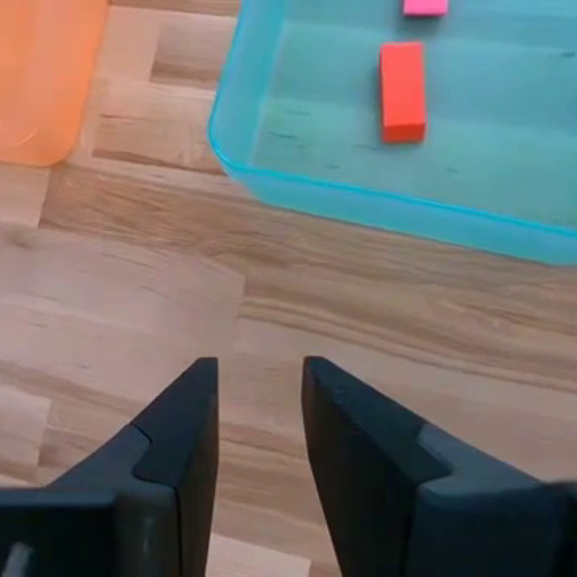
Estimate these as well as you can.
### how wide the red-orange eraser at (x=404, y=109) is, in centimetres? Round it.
2cm

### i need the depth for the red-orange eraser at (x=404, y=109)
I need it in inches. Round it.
10in

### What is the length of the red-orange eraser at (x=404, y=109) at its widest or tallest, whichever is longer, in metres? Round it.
0.05m

